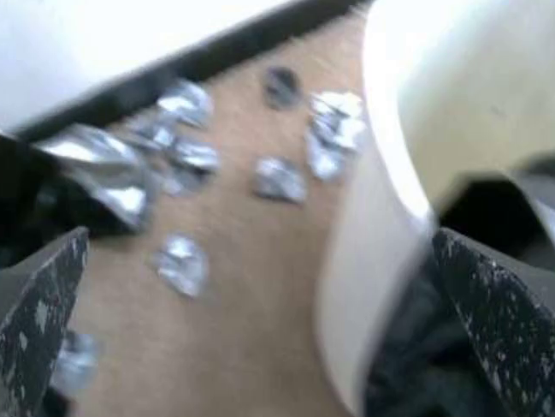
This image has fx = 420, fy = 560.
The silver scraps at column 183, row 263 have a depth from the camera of 49.1 centimetres.
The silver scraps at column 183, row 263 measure 6.0 centimetres across.
